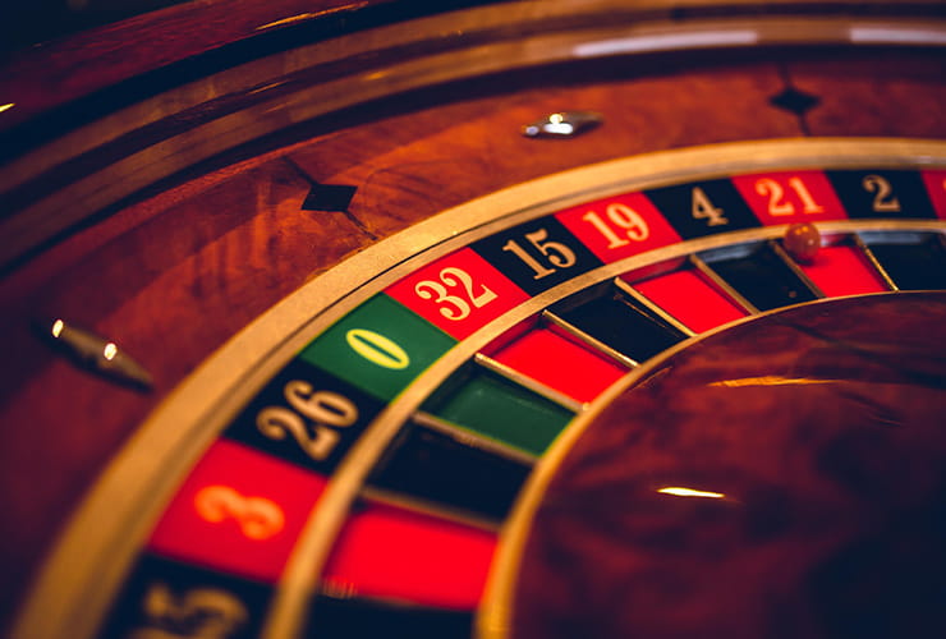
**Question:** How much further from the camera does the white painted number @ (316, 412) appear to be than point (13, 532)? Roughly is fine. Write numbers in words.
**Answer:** two inches

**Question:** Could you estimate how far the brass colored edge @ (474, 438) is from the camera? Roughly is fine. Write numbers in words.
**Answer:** twelve inches

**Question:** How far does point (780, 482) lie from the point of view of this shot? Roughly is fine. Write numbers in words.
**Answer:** twelve inches

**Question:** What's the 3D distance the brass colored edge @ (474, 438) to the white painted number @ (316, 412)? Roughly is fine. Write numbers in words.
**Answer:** two inches

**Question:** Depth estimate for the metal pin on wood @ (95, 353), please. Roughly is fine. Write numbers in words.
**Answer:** twelve inches

